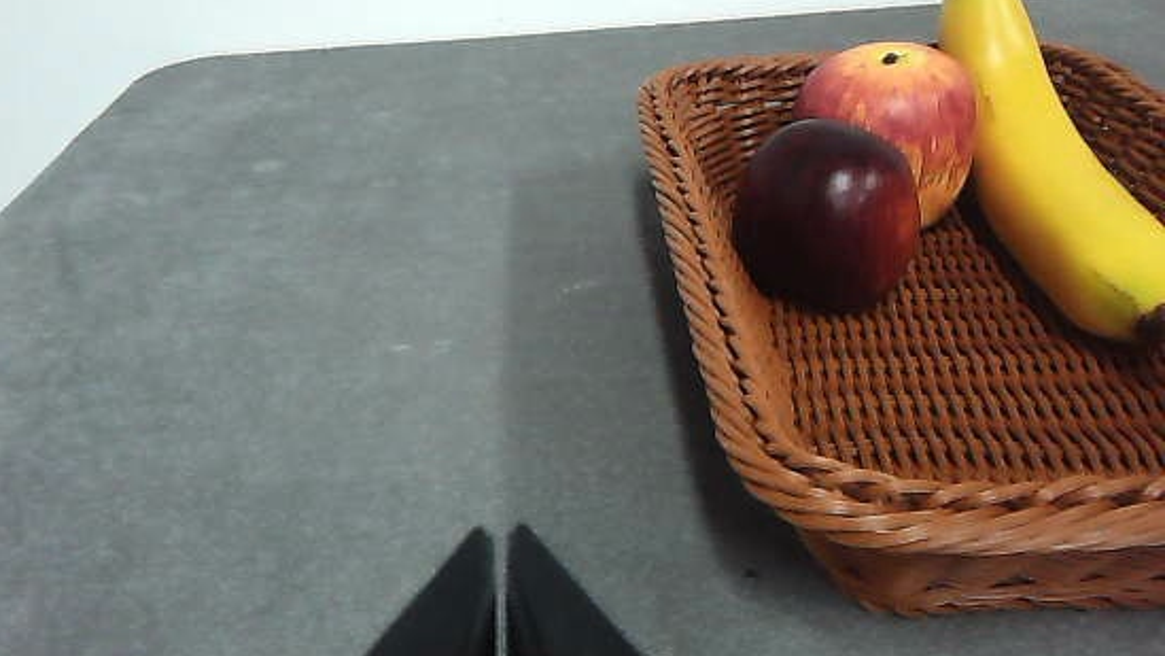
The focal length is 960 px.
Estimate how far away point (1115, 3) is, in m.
0.66
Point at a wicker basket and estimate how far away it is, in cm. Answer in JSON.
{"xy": [960, 451], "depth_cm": 28.1}
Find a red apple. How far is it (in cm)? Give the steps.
Location: (902, 90)
Opposite edges: (836, 54), (969, 169)
Size in pixels = sqrt((969 - 836)^2 + (169 - 54)^2) = 176 px
Actual size: about 6.7 cm
Distance from the camera = focal length * actual size / size in pixels = 960 * 6.7 / 176 = 36.5 cm
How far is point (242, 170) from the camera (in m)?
0.53
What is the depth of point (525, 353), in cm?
36.2
